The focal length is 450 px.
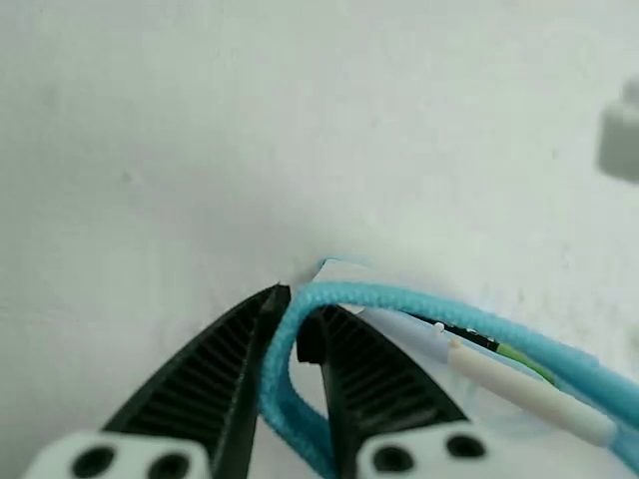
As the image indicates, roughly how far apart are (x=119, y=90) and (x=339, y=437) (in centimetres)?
23.8

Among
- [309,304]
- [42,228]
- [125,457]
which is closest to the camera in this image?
[125,457]

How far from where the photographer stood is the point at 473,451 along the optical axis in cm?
7.5

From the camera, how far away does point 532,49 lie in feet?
0.899

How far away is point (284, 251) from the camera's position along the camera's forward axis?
26.9 centimetres

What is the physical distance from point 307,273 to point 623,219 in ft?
0.654

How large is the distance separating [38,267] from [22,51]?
12.2 centimetres

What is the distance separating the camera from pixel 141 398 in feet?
0.299

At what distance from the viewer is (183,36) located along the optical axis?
10.23 inches

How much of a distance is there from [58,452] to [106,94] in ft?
0.757

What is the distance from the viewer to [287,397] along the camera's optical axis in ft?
0.380

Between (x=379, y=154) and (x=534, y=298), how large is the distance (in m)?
0.130

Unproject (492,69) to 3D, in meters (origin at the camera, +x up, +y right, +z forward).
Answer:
(0.098, 0.110, 0.273)

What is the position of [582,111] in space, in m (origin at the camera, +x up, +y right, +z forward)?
(0.075, 0.167, 0.278)

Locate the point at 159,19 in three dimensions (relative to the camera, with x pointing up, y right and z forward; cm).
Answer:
(12.1, -8.5, 25.9)

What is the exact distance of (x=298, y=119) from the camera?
0.266 meters

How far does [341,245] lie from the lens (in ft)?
0.889

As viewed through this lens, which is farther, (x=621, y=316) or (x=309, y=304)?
(x=621, y=316)

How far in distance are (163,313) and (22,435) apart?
107 mm

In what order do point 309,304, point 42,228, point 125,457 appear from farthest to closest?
1. point 42,228
2. point 309,304
3. point 125,457

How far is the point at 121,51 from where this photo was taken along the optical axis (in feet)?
0.846

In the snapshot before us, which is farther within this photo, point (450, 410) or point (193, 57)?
point (193, 57)

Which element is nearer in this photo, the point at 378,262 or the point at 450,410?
the point at 450,410
